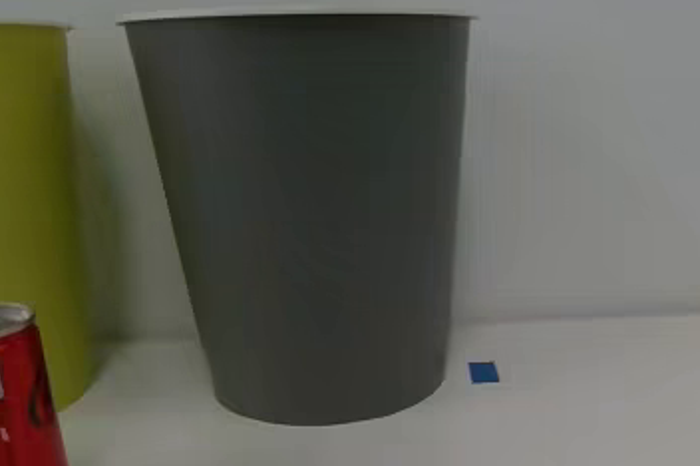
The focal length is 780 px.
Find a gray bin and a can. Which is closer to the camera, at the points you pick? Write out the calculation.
Gray bin: pixel (307, 230), depth: about 41.6 cm
Can: pixel (18, 427), depth: about 33.0 cm
Compare the depths: 33.0 < 41.6
Closer to the camera: can
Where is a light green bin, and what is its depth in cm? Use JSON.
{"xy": [26, 208], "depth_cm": 44.1}
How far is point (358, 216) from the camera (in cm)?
42.1
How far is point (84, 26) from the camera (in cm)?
52.1
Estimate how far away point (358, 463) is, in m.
0.43
